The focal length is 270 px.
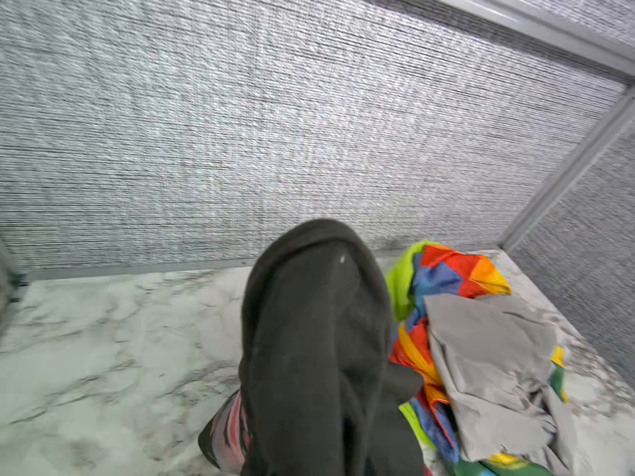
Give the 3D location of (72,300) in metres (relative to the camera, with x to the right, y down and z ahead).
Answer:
(-0.393, 0.094, 0.432)

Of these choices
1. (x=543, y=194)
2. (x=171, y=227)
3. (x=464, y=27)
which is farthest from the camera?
(x=543, y=194)

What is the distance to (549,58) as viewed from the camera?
0.489 meters

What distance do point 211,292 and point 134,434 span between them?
21.5cm

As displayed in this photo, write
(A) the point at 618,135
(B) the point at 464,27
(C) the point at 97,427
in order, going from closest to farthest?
(C) the point at 97,427
(B) the point at 464,27
(A) the point at 618,135

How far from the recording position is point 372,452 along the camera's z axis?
3.40 inches

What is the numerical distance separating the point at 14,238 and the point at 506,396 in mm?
796

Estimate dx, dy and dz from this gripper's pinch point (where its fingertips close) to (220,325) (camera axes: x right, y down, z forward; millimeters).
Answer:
(-166, 88, 362)

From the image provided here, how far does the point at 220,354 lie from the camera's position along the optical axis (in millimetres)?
423

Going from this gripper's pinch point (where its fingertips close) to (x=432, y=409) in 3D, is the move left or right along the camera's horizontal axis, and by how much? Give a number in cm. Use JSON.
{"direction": "right", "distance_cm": 17.4}

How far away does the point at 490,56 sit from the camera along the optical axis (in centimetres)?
46.1

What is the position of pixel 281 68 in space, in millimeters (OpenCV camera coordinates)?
(-52, -232, 395)

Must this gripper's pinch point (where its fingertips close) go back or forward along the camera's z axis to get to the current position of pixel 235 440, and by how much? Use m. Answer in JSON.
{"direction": "back", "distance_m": 0.017}

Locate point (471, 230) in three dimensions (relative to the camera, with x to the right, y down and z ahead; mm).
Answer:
(458, -21, 782)

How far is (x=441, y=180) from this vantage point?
2.061 feet

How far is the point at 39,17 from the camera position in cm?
30.3

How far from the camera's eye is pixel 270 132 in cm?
45.3

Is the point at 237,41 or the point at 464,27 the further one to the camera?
the point at 464,27

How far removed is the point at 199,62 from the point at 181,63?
0.023 metres

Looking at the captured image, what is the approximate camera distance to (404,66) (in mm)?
438

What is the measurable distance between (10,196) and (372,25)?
582 mm

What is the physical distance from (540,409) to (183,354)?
544 millimetres

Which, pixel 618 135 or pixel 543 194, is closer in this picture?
pixel 618 135

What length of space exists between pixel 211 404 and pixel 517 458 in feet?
1.389

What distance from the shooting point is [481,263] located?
0.532 meters

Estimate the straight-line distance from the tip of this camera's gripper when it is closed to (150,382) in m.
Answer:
0.395
